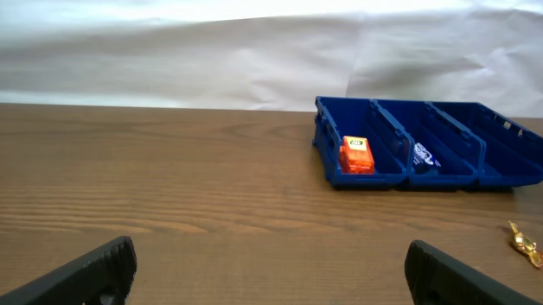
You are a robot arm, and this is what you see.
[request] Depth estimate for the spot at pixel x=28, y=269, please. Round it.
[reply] 10 inches
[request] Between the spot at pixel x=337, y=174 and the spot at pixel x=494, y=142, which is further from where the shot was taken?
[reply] the spot at pixel x=494, y=142
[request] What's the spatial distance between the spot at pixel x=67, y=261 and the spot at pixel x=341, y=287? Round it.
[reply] 11 inches
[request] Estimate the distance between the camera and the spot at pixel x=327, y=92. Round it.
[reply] 24 inches
